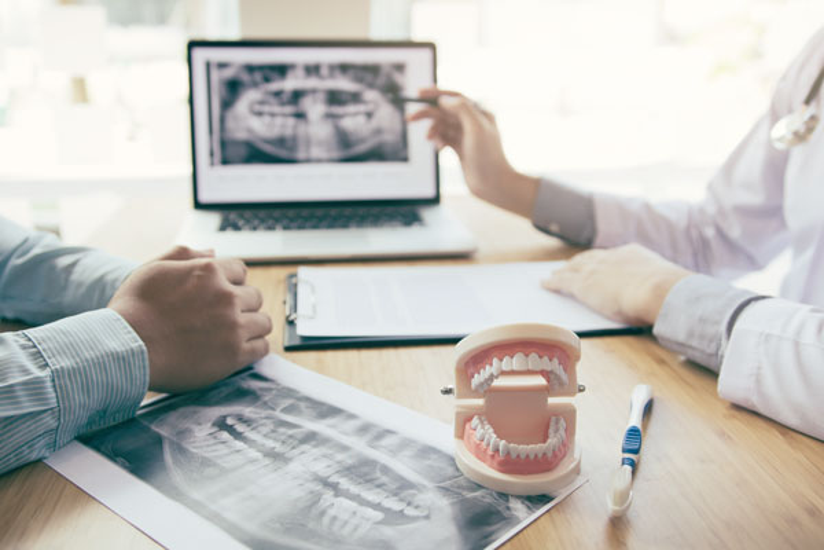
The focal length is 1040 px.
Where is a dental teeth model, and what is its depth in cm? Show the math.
Pixel: (517, 407)
Edge pixels: (517, 325), (518, 494)
Apparent size = √((518 − 517)² + (494 − 325)²) = 169 px
Actual size ≈ 10.8 cm
Depth = focal length × actual size / apparent size = 1040 × 10.8 / 169 = 66.5 cm
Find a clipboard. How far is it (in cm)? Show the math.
Pixel: (379, 340)
Edge pixels: (283, 326), (648, 332)
Apparent size = √((648 − 283)² + (332 − 326)²) = 365 px
Actual size ≈ 30.1 cm
Depth = focal length × actual size / apparent size = 1040 × 30.1 / 365 = 85.8 cm
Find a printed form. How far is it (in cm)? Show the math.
Pixel: (434, 300)
Edge pixels: (297, 300), (624, 325)
Apparent size = √((624 − 297)² + (325 − 300)²) = 328 px
Actual size ≈ 29.4 cm
Depth = focal length × actual size / apparent size = 1040 × 29.4 / 328 = 93.2 cm
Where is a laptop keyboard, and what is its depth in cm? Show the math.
Pixel: (320, 219)
Edge pixels: (220, 222), (419, 215)
Apparent size = √((419 − 220)² + (222 − 215)²) = 199 px
Actual size ≈ 22.4 cm
Depth = focal length × actual size / apparent size = 1040 × 22.4 / 199 = 117.1 cm
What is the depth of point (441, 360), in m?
0.822
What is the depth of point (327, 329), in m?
0.859
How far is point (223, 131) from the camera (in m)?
1.167
